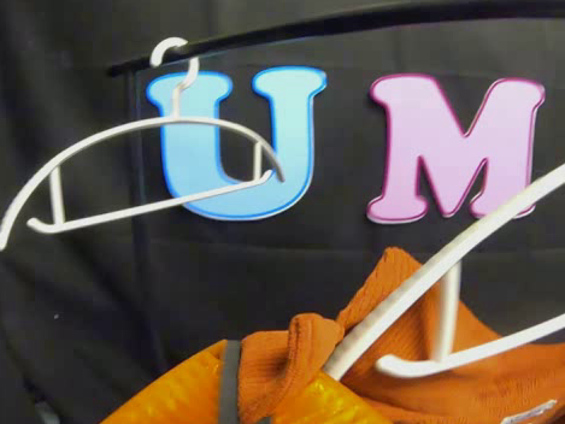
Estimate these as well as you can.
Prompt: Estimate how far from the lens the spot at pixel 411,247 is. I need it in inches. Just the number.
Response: 27.9

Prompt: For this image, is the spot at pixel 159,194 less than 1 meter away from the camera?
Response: Yes

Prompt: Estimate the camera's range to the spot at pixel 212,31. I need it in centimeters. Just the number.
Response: 62.9

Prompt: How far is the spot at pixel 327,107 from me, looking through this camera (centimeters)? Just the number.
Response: 65.3

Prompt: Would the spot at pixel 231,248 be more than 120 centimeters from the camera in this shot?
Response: No

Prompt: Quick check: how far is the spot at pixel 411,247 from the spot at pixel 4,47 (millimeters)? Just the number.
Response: 993

